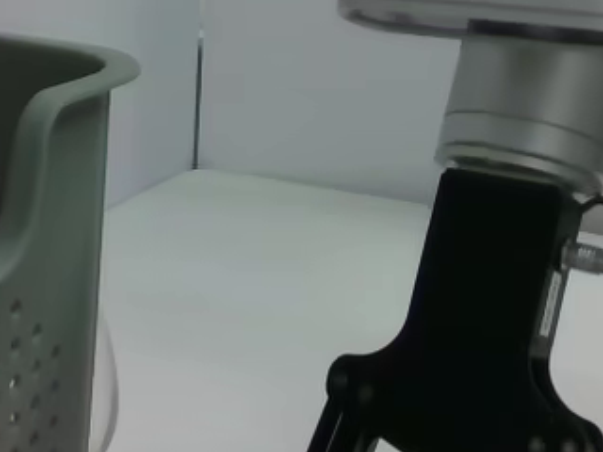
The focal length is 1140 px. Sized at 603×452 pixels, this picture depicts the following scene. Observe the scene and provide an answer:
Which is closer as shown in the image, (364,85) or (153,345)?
(153,345)

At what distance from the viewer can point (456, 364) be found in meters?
0.34

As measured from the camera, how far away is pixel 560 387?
57.8 centimetres

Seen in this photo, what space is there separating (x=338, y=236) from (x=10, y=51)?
1.465 feet

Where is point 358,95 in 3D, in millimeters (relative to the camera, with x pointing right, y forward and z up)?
(44, 879, 101)

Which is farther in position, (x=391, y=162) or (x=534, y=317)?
(x=391, y=162)

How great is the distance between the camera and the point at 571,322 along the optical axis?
2.152ft

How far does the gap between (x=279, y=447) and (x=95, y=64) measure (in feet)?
0.75

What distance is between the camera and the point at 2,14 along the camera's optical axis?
66.4 centimetres

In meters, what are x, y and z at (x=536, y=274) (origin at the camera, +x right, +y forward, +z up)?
(0.067, 0.334, -0.013)

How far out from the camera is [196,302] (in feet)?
2.13

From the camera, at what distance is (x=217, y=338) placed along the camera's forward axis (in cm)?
60.5

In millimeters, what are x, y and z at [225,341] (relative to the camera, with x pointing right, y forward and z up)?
(-40, 601, -60)

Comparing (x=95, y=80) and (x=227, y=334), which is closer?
(x=95, y=80)

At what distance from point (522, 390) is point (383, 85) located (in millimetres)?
561

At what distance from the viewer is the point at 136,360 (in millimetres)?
572

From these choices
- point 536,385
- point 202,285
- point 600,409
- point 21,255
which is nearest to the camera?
point 21,255

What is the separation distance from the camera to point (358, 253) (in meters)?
0.75

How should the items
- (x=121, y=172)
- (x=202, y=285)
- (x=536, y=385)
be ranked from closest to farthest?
1. (x=536, y=385)
2. (x=202, y=285)
3. (x=121, y=172)

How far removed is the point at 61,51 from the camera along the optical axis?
34.2 centimetres

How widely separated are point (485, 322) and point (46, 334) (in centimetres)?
12.5

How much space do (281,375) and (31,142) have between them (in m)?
0.32

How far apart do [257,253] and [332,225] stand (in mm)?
84
